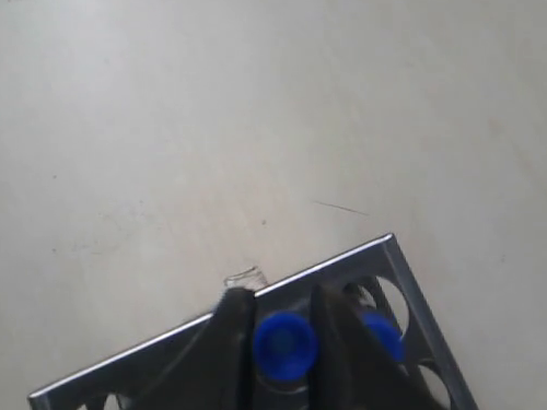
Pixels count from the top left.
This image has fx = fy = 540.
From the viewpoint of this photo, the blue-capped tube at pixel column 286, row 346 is 98mm away.
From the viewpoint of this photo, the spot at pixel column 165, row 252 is 239mm away.
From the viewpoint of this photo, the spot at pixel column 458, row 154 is 254mm away.
